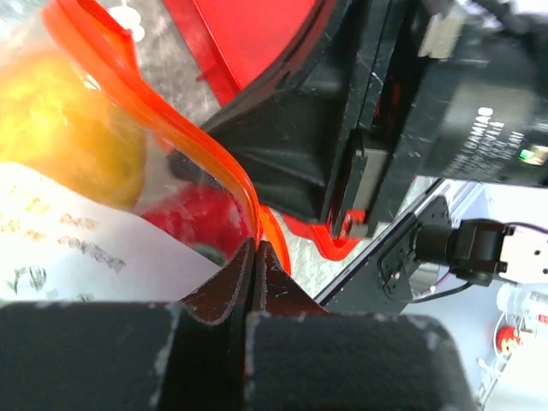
[request] Is the spot at pixel column 417, row 121 less than 6 cm from the camera?
[reply] no
[request] How far into the scene is the spot at pixel column 353, row 107, counting from the camera (cm)? Digits only.
[reply] 11
[request] Estimate depth: the spot at pixel column 435, row 252. Measure in cm. Digits only.
[reply] 50
